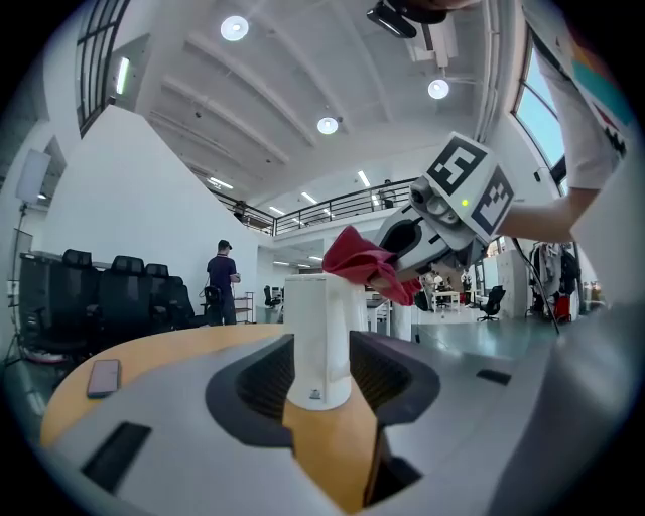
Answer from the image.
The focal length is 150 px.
(1) Work out how far the surface at (365, 134) is from the camera's viewpoint.
Solution: 4.3 m
(2) Work out how far the surface at (379, 301) is from the camera's viewpoint.
Solution: 1.9 m
(3) Work out how far the surface at (382, 133) is from the camera's viewpoint.
Solution: 4.1 m
(4) Work out how far the surface at (197, 197) is from the camera's viewpoint.
Solution: 2.3 m
(5) Work out how far the surface at (351, 160) is from the camera's viewpoint.
Solution: 4.7 m
(6) Work out how far the surface at (184, 295) is from the camera's viewpoint.
Solution: 1.9 m
